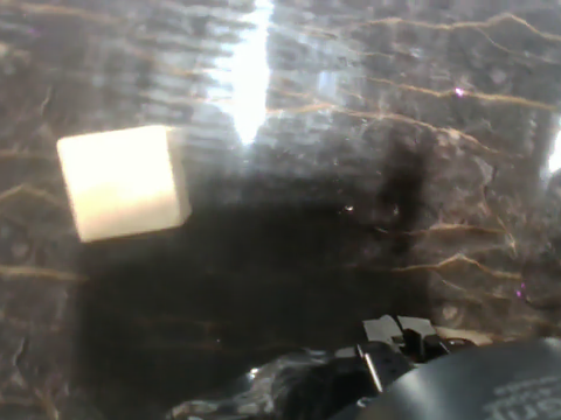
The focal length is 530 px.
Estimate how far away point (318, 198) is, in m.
0.316
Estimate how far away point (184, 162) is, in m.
0.303
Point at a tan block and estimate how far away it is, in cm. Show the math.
Location: (124, 176)
Opposite edges: (118, 131), (135, 234)
Size in pixels = sqrt((135 - 118)^2 + (234 - 131)^2) = 104 px
Actual size ≈ 5.0 cm
Distance from the camera = focal length * actual size / size in pixels = 530 * 5.0 / 104 = 25.5 cm
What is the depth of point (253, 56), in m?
0.299
